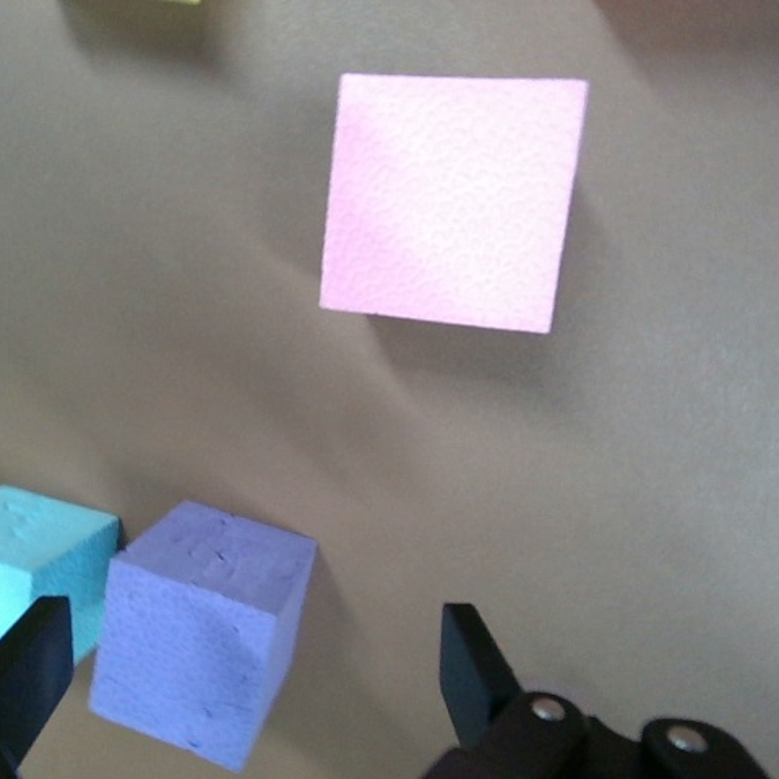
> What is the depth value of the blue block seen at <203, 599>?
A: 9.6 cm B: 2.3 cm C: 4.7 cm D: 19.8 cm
D
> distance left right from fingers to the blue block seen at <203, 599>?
Left by 1.9 cm
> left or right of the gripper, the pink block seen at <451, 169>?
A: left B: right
B
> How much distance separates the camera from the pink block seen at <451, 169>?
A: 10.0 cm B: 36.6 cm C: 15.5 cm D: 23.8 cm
C
